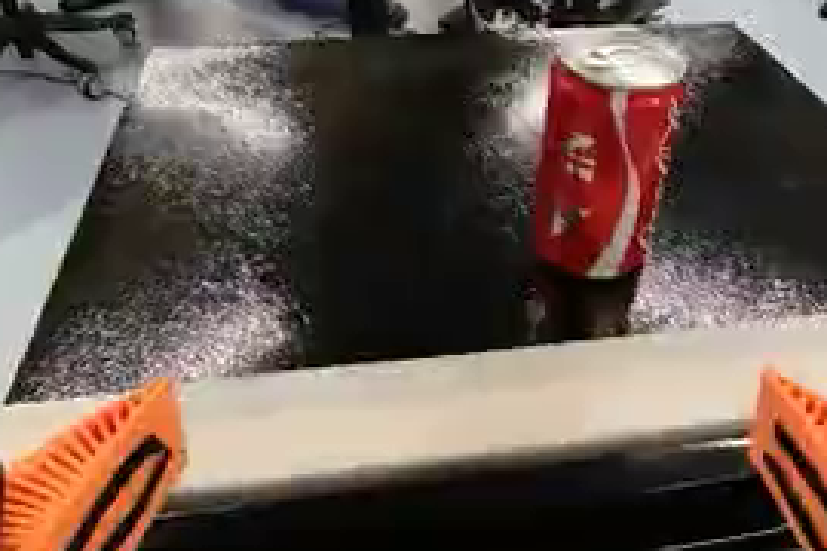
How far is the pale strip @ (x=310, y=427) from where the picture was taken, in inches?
11 inches
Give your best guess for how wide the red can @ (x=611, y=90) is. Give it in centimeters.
5 centimeters
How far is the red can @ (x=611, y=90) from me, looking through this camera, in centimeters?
28 centimeters
